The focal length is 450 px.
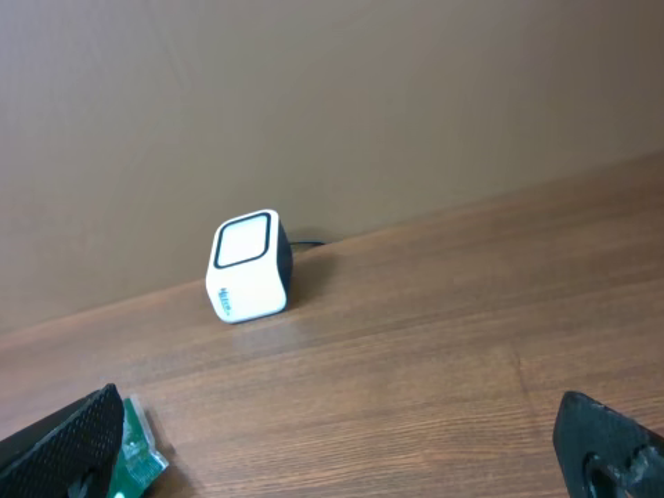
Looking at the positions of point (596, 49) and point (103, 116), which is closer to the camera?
point (596, 49)

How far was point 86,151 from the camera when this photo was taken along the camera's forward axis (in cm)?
60.9

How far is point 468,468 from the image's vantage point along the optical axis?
10.83 inches

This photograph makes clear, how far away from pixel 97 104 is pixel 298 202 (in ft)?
0.94

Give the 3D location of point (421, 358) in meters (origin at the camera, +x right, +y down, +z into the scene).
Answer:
(0.075, 0.092, 0.376)

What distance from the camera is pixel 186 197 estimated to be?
0.63 meters

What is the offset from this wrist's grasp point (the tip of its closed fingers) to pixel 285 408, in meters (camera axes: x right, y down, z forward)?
(-0.040, 0.100, 0.283)

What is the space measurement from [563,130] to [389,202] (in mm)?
237

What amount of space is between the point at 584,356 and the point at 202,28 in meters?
0.52

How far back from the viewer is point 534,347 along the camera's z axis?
345 mm

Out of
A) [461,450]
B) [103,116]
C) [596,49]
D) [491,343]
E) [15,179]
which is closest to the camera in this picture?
[461,450]

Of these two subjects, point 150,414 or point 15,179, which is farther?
point 15,179

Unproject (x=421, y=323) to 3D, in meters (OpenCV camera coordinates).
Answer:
(0.084, 0.069, 0.419)

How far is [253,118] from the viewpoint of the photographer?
0.57 meters

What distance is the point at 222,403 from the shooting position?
1.347ft

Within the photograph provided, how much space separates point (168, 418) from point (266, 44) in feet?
1.39

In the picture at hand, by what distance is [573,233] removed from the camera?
46.5 centimetres

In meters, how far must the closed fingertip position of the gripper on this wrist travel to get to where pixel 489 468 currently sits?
0.22

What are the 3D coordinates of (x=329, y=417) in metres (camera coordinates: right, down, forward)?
(-0.001, 0.132, 0.353)

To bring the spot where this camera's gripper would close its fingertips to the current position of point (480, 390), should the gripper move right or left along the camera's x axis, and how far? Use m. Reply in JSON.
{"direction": "right", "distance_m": 0.107}

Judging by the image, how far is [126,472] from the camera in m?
0.34

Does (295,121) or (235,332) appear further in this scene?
(295,121)

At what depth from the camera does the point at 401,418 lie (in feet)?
1.07

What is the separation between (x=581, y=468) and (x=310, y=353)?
1.188 ft

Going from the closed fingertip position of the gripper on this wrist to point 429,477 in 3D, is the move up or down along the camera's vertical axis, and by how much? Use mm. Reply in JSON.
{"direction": "down", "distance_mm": 108}

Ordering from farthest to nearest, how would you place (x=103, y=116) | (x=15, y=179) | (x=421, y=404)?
(x=15, y=179), (x=103, y=116), (x=421, y=404)

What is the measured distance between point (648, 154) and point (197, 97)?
1.903 feet
